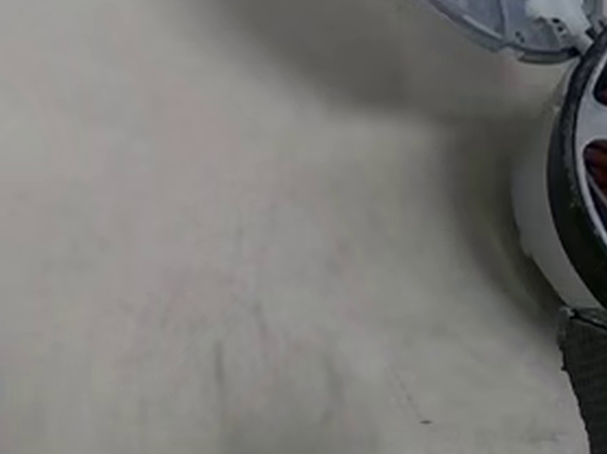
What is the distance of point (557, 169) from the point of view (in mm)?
147

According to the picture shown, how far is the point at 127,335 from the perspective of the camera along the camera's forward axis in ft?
0.423

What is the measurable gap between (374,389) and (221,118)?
0.188ft

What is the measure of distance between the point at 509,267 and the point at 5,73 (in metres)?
0.096

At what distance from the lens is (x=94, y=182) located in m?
0.144

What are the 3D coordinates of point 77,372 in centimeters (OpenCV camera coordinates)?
(-3.2, 2.1, 12.2)

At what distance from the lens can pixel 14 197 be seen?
0.449 ft

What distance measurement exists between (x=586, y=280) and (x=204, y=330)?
0.060 meters

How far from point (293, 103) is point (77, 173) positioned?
0.151ft

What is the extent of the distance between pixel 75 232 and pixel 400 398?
57 millimetres

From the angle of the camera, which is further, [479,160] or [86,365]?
[479,160]

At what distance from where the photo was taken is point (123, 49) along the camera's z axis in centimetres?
16.4

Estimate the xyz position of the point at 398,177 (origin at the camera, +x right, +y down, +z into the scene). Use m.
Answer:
(0.017, -0.009, 0.166)

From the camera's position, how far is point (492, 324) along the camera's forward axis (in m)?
0.151

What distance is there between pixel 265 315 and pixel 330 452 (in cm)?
2.4

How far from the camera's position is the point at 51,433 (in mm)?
114

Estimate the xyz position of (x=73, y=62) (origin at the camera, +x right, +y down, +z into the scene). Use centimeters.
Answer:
(-4.2, -3.0, 15.8)

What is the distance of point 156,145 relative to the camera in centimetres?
15.3

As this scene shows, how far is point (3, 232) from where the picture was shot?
13.2cm
